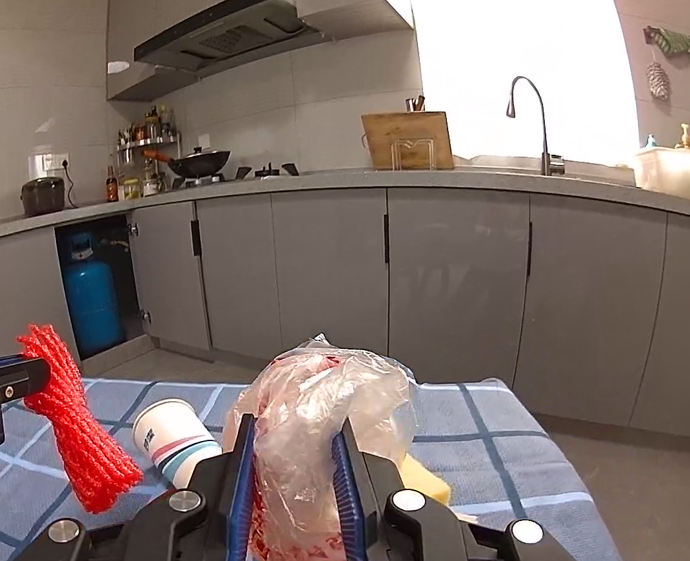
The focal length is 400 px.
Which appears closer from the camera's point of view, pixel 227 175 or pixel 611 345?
pixel 611 345

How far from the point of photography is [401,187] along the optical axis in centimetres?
116.1

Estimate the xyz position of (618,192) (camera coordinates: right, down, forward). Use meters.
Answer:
(0.738, -0.256, 0.868)

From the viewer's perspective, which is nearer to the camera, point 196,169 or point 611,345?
point 611,345

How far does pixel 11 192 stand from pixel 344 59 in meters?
1.816

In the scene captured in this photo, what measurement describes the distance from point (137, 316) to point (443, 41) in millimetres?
2003

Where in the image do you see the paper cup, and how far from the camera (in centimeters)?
[173,443], 28.2 centimeters

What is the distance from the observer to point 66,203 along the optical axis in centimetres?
175.6

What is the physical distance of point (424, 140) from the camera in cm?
149.6

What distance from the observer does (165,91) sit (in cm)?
212.3

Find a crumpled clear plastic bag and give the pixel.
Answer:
(327,413)

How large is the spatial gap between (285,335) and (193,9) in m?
1.674

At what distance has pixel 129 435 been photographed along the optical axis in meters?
0.376

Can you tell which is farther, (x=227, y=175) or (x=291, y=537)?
(x=227, y=175)

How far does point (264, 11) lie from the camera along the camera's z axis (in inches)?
54.17

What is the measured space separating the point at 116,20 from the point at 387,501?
111.60 inches

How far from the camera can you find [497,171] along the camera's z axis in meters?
1.501

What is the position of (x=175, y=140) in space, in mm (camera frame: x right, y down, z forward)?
(-1008, -889, 2192)

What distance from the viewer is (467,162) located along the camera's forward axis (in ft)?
5.167
